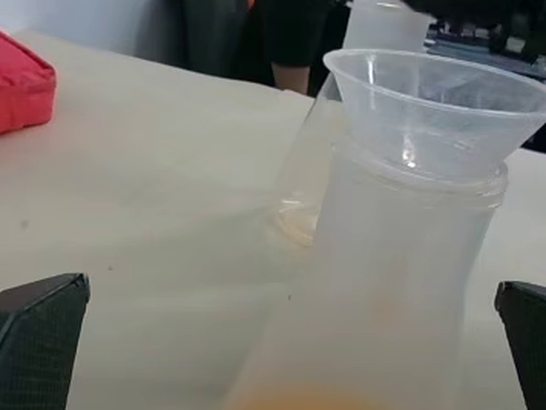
<question>Let me know the depth of the point at x=537, y=333. [cm] A rough figure will do. Format: JSON</question>
<answer>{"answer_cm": 9}</answer>
<question>Distance to the point at x=43, y=134 exceeds distance to the point at x=25, y=309 by how much? [cm] A rough figure will do. Format: JSON</question>
<answer>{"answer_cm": 46}</answer>
<question>Between the point at x=525, y=312 and the point at x=434, y=198, which is at greater depth? Format: JSON</question>
<answer>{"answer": "point at x=434, y=198"}</answer>
<question>distance camera the point at x=49, y=103
[cm] A rough figure will do. Format: JSON</question>
<answer>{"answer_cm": 56}</answer>
